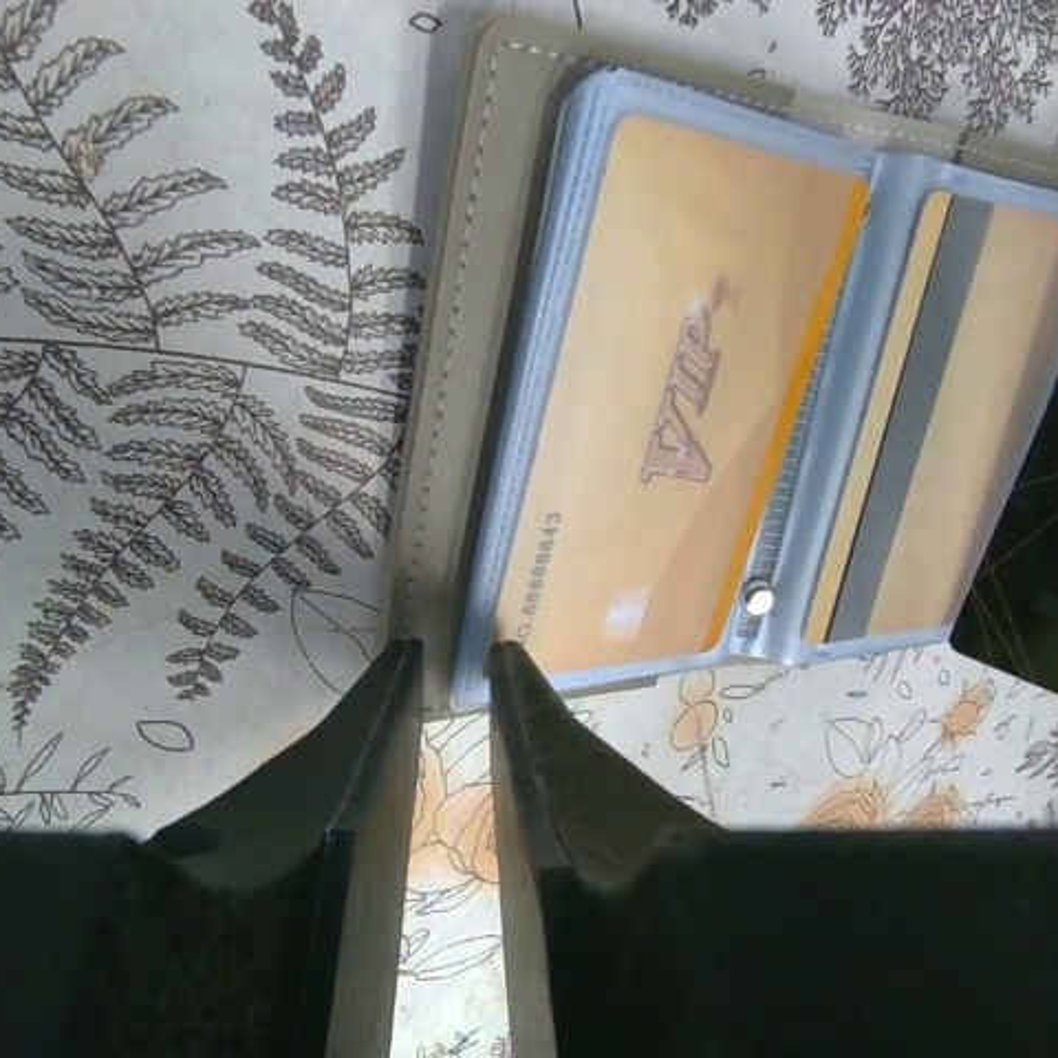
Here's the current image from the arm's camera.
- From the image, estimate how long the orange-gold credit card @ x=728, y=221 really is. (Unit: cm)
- 8.5 cm.
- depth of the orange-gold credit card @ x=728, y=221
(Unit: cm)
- 13.8 cm.
